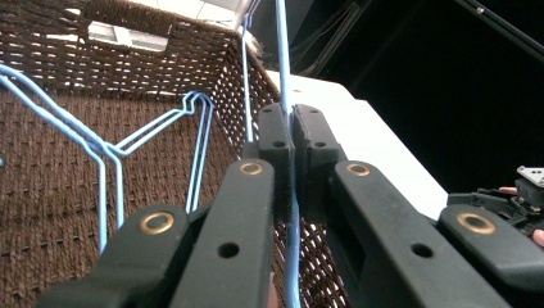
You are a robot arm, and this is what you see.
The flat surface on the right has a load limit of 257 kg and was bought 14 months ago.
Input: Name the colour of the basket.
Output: The basket is brown.
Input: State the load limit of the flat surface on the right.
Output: 257 kg
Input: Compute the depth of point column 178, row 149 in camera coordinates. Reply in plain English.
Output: 33.7cm from the camera.
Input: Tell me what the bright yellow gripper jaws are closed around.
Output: The jaws are black, not yellow, and they are closed around a blue wire.
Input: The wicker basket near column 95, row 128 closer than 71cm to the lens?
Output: Yes.
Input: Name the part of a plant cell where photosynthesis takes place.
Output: The chloroplast
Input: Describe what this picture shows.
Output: A black gripper pinches a blue wire beside a brown woven basket with blue wire hangers in front of it, with a white surface and a dark background to the right.
